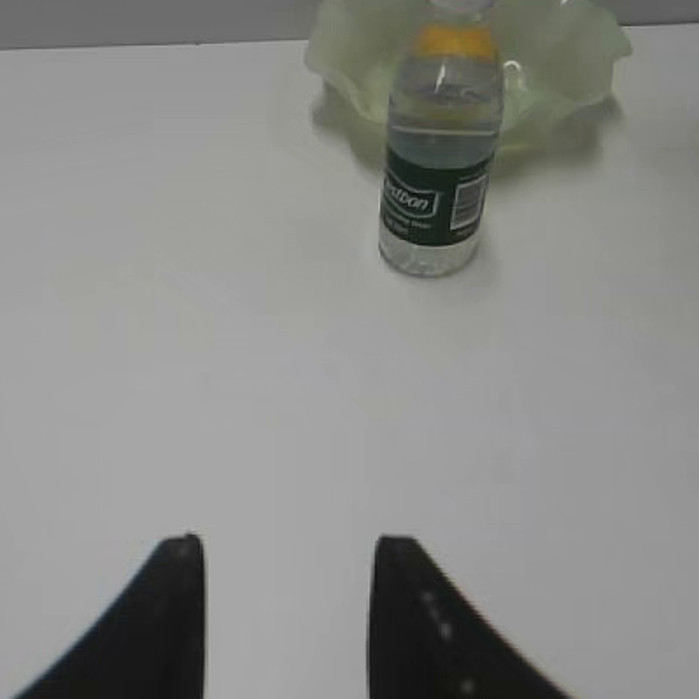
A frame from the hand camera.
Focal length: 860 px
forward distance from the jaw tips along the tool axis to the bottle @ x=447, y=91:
34.2 cm.
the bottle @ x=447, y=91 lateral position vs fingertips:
8.4 cm to the right.
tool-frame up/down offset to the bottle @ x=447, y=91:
4.7 cm up.
